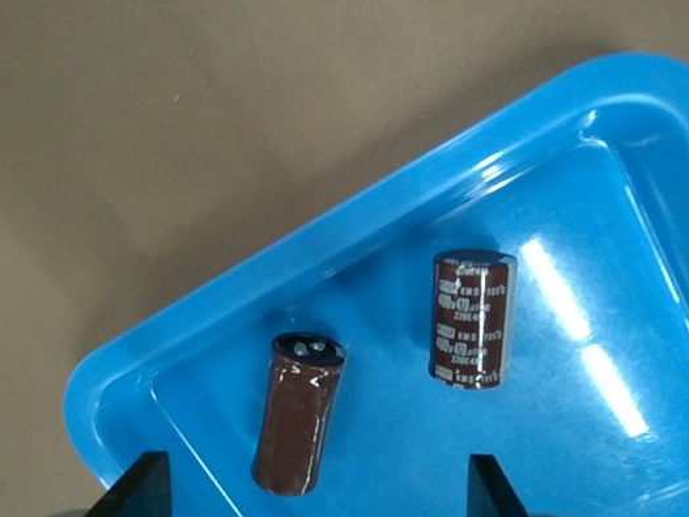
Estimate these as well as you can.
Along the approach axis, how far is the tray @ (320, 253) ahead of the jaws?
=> It's 1.0 cm.
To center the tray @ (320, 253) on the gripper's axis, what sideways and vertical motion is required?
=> It's 0.1 cm right and 7.5 cm up in the gripper's frame.
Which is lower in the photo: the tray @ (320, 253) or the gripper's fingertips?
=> In the photo, the gripper's fingertips appear lower than the tray @ (320, 253).
